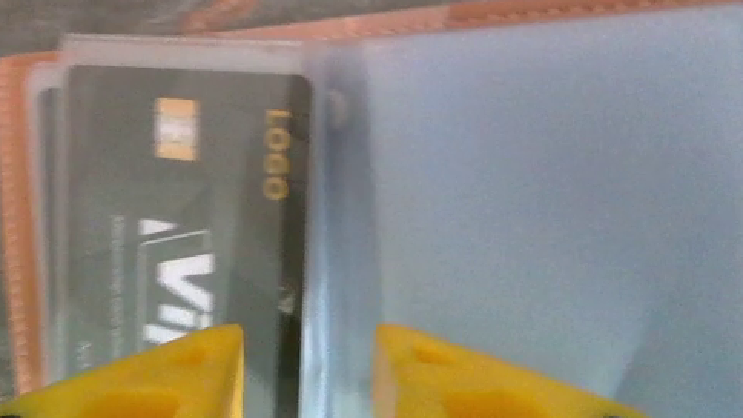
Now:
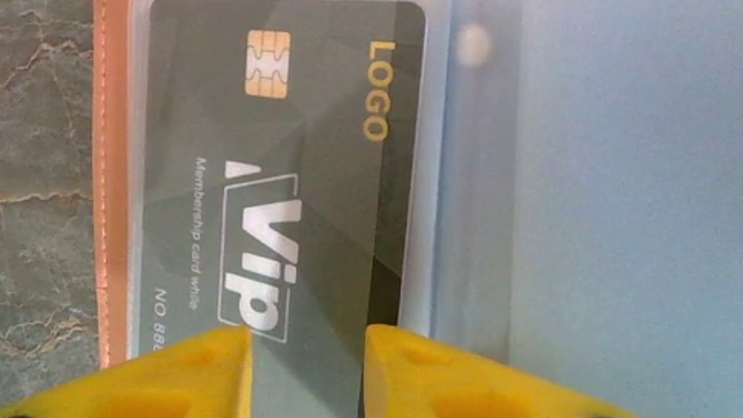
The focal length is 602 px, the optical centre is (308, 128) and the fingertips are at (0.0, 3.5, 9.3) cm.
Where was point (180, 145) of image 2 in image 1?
[98, 205]
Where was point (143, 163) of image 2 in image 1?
[64, 225]
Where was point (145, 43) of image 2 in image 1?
[59, 111]
